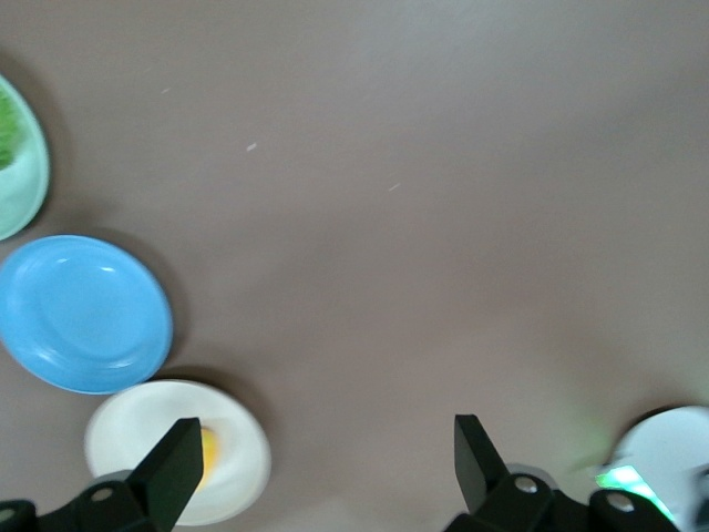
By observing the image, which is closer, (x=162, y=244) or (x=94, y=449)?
(x=162, y=244)

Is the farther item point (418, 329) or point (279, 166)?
point (418, 329)

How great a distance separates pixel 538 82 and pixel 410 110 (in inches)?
5.31

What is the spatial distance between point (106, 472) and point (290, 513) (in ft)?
0.84

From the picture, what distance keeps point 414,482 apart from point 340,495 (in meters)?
0.11

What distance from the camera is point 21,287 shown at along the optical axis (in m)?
0.48

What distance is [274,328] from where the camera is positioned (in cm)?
52.5

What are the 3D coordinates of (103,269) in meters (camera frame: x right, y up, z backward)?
(-0.290, -0.002, -0.486)

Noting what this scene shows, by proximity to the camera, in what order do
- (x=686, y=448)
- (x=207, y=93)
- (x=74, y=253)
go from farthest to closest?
(x=686, y=448) → (x=74, y=253) → (x=207, y=93)

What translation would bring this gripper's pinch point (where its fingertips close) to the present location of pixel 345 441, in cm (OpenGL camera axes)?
(-0.6, -17.6, -41.6)

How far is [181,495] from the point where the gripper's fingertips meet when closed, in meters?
0.06

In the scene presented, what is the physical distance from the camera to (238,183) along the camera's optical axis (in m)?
0.47

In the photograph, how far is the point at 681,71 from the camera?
1.438ft

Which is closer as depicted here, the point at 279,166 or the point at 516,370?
the point at 279,166

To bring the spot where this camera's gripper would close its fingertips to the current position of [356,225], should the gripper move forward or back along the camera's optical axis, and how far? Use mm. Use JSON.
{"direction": "forward", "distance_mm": 322}

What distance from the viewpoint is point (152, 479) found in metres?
0.11

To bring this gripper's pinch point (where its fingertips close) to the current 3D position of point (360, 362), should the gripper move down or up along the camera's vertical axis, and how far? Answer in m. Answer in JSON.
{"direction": "down", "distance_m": 0.060}

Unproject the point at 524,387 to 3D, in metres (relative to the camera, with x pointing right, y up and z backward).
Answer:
(0.218, -0.156, -0.556)

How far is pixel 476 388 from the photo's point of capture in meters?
0.56

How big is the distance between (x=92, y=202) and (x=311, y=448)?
1.342ft

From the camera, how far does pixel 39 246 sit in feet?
1.52

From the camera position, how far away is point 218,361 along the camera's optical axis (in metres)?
0.54

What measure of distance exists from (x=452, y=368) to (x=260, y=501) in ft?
1.11

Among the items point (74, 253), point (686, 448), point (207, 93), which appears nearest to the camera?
point (207, 93)

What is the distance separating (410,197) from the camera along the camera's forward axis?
47.6 cm

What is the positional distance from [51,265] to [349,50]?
0.40 metres

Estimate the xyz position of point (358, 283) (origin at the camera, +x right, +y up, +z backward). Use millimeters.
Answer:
(1, -18, -507)
